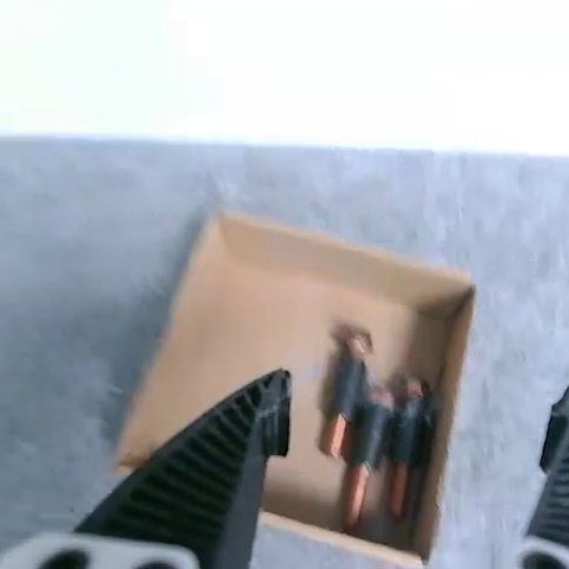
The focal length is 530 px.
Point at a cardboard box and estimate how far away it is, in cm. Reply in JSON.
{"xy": [266, 293], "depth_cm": 34.9}
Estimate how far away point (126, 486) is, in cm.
8.7
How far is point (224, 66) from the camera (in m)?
0.345
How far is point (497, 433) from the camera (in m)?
0.316
